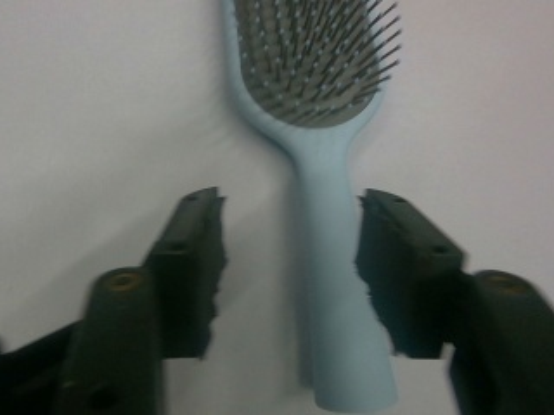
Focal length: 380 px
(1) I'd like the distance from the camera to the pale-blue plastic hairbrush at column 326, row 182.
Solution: Around 164mm.
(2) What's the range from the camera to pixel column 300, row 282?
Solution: I'd estimate 169mm.
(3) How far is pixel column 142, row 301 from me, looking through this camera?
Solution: Roughly 65mm.
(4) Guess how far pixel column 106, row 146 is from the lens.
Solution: That's 170mm.
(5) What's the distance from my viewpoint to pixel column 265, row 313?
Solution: It's 164mm away.
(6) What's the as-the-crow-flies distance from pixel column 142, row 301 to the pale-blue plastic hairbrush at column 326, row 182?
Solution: Somewhere around 112mm.
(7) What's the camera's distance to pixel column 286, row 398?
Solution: 159mm, roughly.
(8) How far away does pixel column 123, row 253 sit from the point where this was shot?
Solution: Looks like 162mm.
